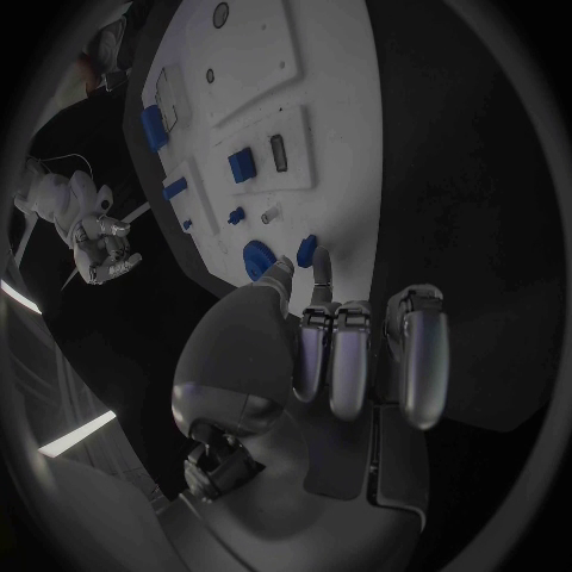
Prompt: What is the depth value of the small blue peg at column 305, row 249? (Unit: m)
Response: I'd say 0.137 m.

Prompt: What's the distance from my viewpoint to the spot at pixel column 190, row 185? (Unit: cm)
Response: Approximately 19.9 cm.

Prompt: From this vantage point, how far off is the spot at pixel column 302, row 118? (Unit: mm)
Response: Looks like 86 mm.

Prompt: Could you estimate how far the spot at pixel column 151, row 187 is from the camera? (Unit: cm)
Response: 36.3 cm.

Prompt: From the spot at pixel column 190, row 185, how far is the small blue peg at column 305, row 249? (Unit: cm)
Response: Straight line: 19.7 cm.

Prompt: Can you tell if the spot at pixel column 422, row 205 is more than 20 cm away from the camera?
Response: nope

